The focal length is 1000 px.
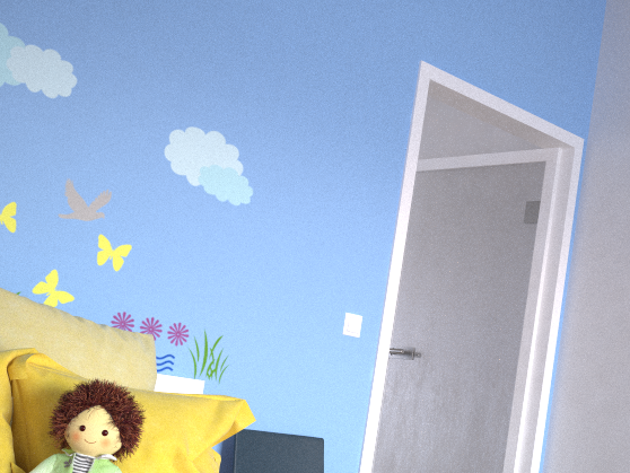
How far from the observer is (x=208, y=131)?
3.27 m

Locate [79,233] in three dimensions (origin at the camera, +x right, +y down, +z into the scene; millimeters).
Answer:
(-684, -6, 2983)

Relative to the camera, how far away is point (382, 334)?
3.68m

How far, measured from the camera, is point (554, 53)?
4.36 m

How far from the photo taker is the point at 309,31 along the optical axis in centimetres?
353

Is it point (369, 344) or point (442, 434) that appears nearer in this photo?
point (369, 344)

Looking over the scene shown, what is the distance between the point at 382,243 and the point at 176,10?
1.11 m

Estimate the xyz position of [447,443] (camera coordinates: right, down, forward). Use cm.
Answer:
(61, 96, 455)

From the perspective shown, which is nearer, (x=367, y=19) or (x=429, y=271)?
(x=367, y=19)

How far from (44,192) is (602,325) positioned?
242cm

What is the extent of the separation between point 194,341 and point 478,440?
5.76 feet

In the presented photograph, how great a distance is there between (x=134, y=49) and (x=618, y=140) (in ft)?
7.37

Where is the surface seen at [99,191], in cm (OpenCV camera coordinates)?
(-63, -13, 303)

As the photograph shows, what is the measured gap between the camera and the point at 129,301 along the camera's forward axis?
3072mm

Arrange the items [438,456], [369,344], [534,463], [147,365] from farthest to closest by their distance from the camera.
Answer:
[438,456], [534,463], [369,344], [147,365]

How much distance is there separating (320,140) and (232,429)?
1284 millimetres

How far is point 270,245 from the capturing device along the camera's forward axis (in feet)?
11.2

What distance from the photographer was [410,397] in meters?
4.78

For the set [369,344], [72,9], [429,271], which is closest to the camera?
[72,9]

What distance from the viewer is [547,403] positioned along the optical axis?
4267 millimetres

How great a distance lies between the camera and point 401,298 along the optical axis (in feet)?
16.3

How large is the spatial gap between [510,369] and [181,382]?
1839 mm

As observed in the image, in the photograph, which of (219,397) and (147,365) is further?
(147,365)
